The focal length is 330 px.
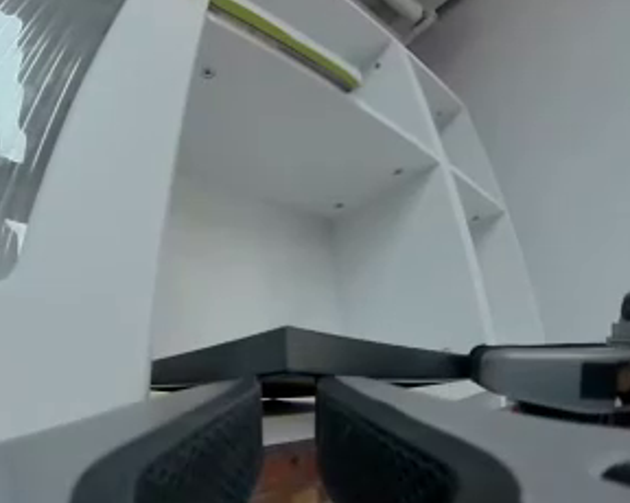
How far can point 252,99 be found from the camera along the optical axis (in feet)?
1.112

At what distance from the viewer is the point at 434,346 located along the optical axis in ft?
1.449

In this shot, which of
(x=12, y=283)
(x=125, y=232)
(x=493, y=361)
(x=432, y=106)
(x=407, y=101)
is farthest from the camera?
(x=432, y=106)

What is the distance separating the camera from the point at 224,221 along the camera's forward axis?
0.471 m

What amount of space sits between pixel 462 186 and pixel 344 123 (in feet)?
0.937

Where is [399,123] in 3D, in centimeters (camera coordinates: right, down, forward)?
(15.4, -22.8, 55.9)

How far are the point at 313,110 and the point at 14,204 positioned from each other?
0.326 metres

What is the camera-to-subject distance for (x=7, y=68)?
0.114 m

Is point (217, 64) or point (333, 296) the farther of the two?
point (333, 296)

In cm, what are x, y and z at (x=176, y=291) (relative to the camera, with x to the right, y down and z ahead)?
(-17.3, 5.3, 39.2)

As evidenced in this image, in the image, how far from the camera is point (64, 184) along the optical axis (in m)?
0.119

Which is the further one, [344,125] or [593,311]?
[593,311]

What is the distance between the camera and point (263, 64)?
298 mm

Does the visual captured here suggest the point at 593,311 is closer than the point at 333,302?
No

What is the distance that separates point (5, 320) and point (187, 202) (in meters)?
0.365

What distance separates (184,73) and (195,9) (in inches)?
3.08

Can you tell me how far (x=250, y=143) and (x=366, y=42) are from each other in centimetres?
39.3

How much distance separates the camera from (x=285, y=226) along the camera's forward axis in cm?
55.2

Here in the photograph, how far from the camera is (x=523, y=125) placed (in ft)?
3.247

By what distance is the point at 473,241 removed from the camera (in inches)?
27.71

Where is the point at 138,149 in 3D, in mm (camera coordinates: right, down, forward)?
(-89, -51, 149)

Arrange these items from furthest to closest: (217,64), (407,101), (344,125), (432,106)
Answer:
1. (432,106)
2. (407,101)
3. (344,125)
4. (217,64)

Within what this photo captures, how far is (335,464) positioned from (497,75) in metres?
1.402
